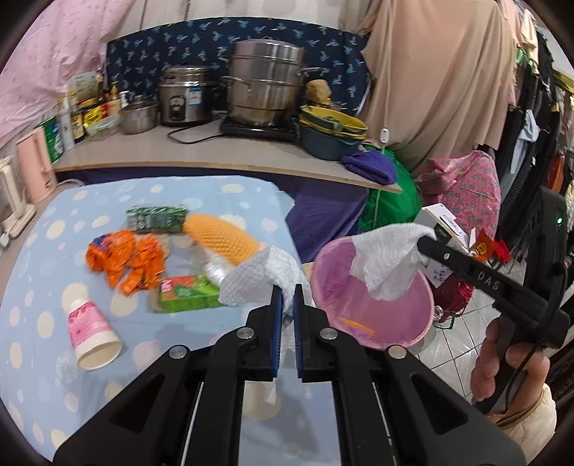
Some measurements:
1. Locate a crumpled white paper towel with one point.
258,276
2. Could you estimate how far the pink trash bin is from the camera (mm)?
The pink trash bin is at a depth of 468 millimetres.
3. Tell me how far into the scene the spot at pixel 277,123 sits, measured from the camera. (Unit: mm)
The estimated depth of the spot at pixel 277,123 from the camera is 747 millimetres.
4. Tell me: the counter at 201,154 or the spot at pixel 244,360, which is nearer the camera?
Of the counter at 201,154 and the spot at pixel 244,360, the camera is closer to the spot at pixel 244,360.
